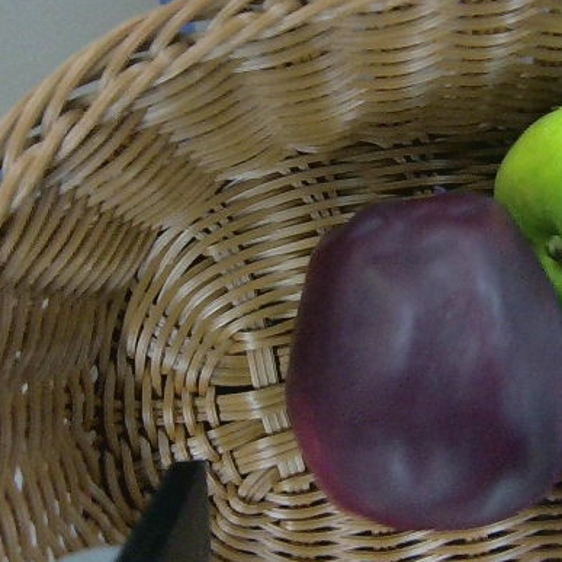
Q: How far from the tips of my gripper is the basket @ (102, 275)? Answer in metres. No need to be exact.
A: 0.10 metres.
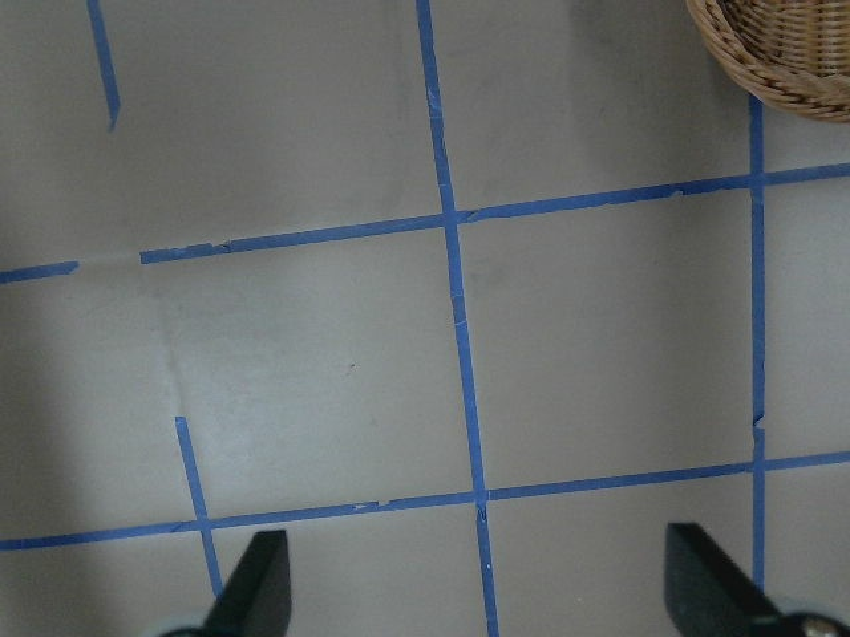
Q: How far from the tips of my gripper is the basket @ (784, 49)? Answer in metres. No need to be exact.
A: 0.44 metres.
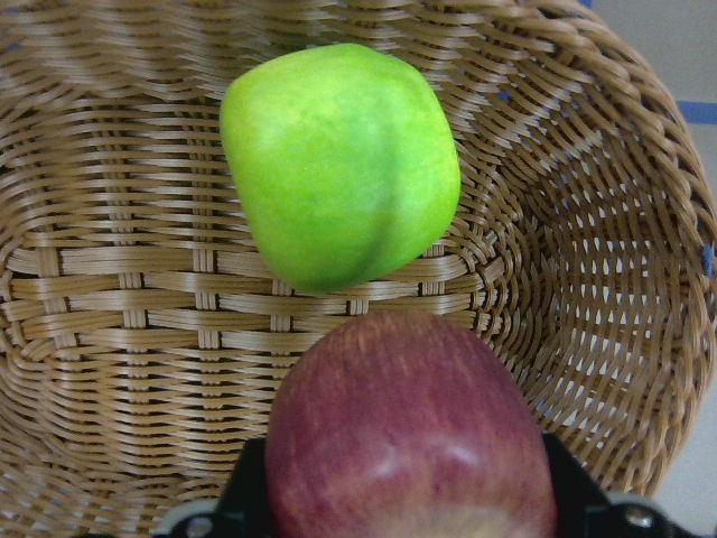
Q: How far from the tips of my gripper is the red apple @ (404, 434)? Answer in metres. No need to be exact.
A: 0.04 metres.
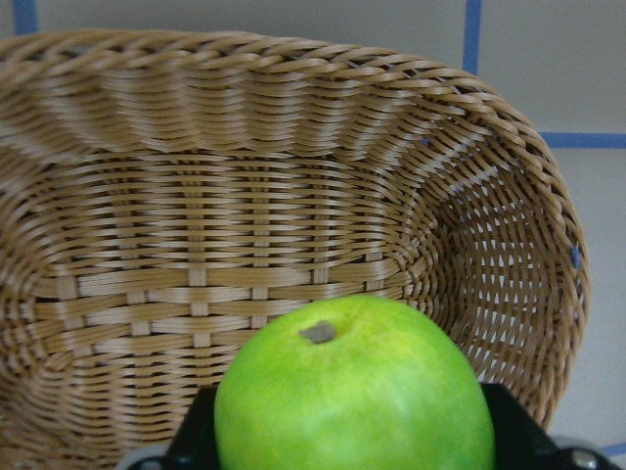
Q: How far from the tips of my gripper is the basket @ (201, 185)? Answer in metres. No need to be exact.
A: 0.13 metres.
